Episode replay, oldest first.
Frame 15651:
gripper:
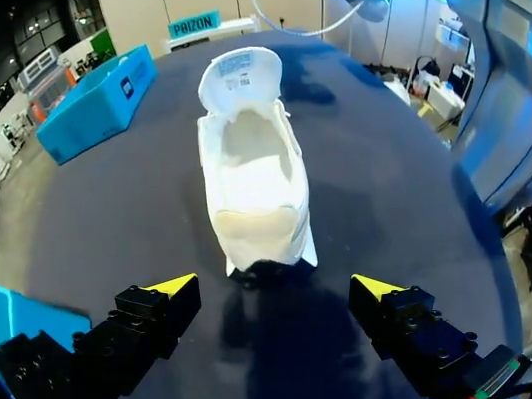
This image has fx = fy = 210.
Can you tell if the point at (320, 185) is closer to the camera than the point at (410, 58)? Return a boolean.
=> True
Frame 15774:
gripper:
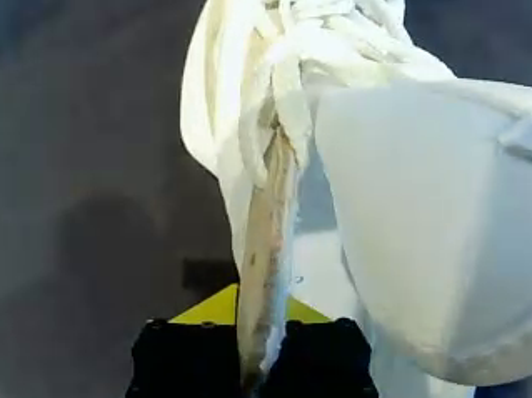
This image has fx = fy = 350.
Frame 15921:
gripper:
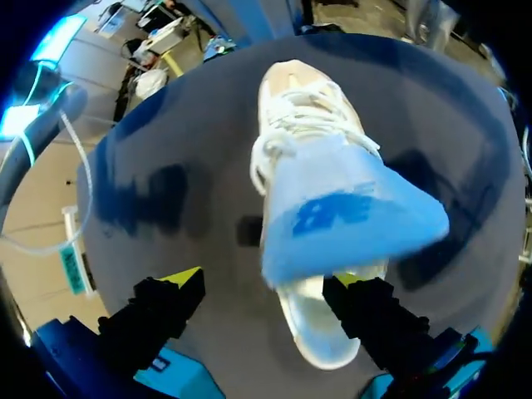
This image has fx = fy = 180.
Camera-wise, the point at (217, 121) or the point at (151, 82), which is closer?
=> point at (217, 121)
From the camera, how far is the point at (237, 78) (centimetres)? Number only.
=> 20.7
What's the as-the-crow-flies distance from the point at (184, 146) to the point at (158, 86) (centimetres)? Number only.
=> 152.0
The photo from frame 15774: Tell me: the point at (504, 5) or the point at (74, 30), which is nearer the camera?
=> point at (504, 5)
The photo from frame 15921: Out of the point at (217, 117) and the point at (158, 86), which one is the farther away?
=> point at (158, 86)
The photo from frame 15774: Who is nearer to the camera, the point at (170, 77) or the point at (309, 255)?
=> point at (309, 255)
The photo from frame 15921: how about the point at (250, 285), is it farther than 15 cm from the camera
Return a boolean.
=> True
